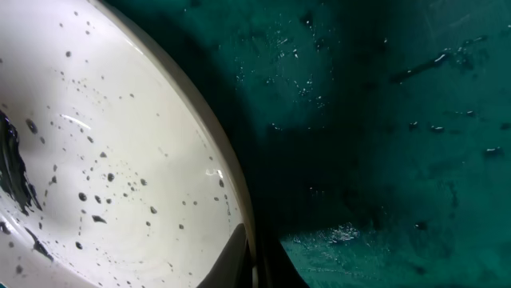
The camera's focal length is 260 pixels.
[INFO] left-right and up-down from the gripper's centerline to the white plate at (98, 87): left: 5.8 cm, up: 5.0 cm
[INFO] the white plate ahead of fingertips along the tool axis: 2.4 cm
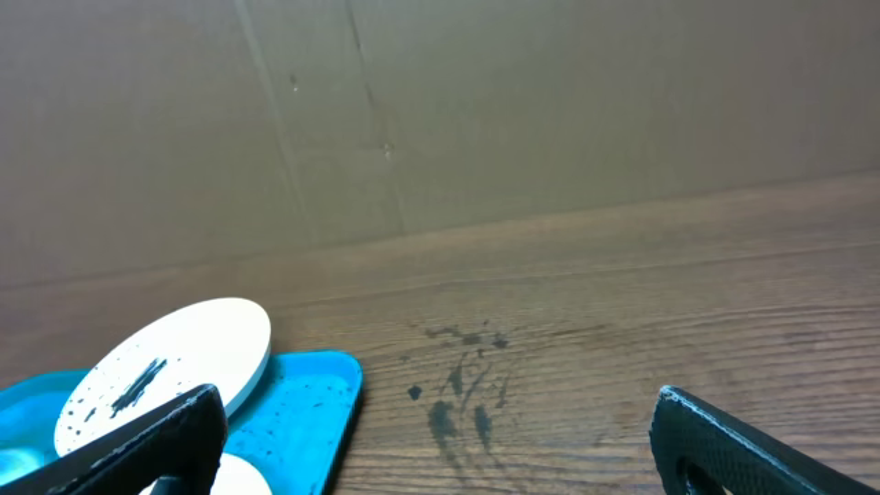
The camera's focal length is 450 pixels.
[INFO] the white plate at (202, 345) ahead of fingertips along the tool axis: 29.7 cm
